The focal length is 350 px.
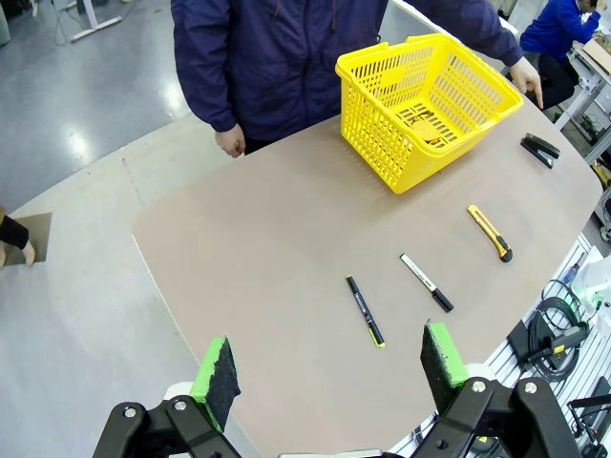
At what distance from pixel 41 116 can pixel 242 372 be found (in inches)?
93.21

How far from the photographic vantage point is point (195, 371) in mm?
1285

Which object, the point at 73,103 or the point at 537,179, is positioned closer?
the point at 537,179

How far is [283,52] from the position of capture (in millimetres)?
618

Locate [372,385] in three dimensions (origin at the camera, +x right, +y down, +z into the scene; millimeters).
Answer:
(111, 249, 515)

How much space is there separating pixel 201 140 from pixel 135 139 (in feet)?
1.33

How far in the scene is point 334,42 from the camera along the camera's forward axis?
26.01 inches

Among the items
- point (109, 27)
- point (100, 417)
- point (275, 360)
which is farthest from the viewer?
point (109, 27)

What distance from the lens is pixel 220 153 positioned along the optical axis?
177.1cm

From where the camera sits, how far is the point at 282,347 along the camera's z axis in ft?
1.74

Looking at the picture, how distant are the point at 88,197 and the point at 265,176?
4.577ft

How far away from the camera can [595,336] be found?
2.418 ft

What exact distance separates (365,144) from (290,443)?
1.783 feet

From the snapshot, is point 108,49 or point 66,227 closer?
point 66,227

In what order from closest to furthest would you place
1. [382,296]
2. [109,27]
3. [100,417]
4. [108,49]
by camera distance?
[382,296]
[100,417]
[108,49]
[109,27]

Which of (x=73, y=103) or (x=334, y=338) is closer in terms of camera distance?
(x=334, y=338)

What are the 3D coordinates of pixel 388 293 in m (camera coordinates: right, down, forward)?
(0.147, 0.107, 0.588)

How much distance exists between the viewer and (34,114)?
70.46 inches

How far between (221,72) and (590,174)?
1105 millimetres

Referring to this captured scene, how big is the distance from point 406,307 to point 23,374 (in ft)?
5.51

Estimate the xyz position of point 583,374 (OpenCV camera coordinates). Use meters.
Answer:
(0.793, 0.404, 0.685)

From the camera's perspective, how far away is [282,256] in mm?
597

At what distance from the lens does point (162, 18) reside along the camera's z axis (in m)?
2.36
